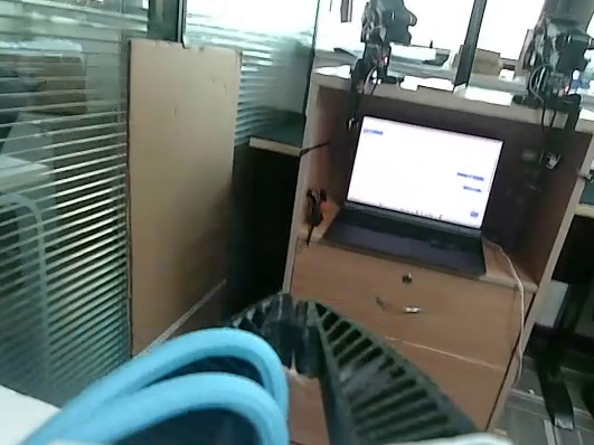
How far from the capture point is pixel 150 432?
0.087m

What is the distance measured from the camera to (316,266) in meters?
1.304

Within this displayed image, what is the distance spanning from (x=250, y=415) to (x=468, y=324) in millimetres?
1282

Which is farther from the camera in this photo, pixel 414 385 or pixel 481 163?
pixel 481 163

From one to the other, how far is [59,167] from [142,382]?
3.355ft

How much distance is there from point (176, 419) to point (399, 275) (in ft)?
3.994

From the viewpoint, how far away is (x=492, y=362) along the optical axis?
4.268 feet

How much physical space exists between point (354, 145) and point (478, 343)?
66.4 centimetres

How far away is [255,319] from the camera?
12.4 cm

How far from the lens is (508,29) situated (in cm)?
201.9

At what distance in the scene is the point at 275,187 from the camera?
1.967m

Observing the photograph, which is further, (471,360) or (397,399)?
(471,360)

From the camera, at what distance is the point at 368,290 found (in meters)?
1.296

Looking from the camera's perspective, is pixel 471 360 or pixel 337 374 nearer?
pixel 337 374

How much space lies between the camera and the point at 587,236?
1.742 m

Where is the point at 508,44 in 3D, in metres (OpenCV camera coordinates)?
(0.858, -0.724, 2.028)

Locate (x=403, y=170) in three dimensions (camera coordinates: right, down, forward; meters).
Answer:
(0.318, -0.156, 1.498)

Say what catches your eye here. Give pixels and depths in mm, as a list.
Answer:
- open laptop (420, 182): 1496 mm
